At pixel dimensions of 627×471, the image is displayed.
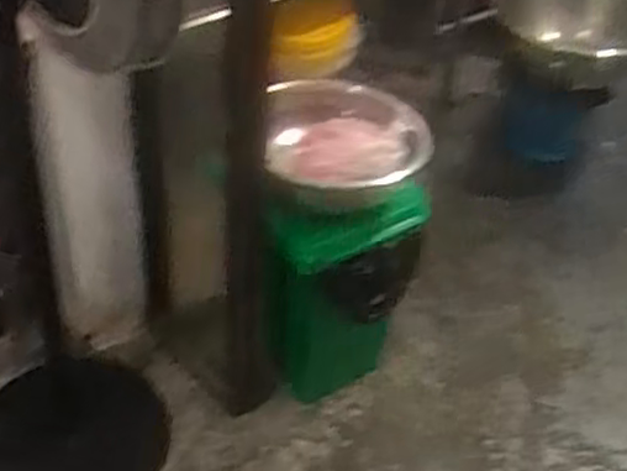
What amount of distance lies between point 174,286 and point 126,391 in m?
0.279

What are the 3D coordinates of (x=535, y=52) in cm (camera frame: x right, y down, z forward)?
(60.8, -50.0, 231.4)

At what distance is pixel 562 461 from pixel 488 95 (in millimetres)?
1303

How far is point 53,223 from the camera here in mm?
1534

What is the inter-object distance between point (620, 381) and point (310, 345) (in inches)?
26.97

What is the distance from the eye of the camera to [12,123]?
137.2cm

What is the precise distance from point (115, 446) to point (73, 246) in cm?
41.6

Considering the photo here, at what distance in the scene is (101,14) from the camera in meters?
0.988

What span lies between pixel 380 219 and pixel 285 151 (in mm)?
204

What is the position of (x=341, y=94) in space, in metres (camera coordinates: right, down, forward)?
(0.053, -0.266, 1.603)

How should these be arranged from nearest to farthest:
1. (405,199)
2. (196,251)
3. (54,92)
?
(54,92) → (405,199) → (196,251)

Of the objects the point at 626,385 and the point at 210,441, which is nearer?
the point at 210,441

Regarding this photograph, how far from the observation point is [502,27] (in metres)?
2.425

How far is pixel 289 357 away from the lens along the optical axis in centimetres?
180.3

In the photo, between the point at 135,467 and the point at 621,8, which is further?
the point at 621,8

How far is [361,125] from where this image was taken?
1.448 m

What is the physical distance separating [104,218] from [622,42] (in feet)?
4.498

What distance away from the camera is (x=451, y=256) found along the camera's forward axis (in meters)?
2.110

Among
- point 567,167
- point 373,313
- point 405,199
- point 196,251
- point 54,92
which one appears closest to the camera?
point 54,92

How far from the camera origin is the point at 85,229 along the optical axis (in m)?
1.592

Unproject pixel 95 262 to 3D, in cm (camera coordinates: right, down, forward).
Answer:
(-42.9, 5.4, 166.7)

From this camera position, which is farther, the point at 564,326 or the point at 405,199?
the point at 564,326

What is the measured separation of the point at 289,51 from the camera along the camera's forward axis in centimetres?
213.8
